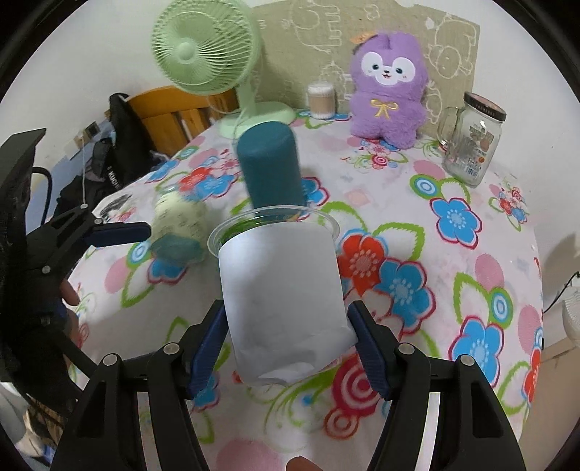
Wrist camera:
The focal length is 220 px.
**Question:** How far from the camera would you say the white paper sleeve @ (283, 297) is? [m]
**Answer:** Approx. 0.087 meters.

**Question:** So how far away from us is the surface at (215, 63) in this picture? [m]
**Answer:** Approx. 0.247 meters.

**Question:** So which is further, the surface at (137, 154) or the surface at (224, 107)?
**Answer:** The surface at (137, 154).

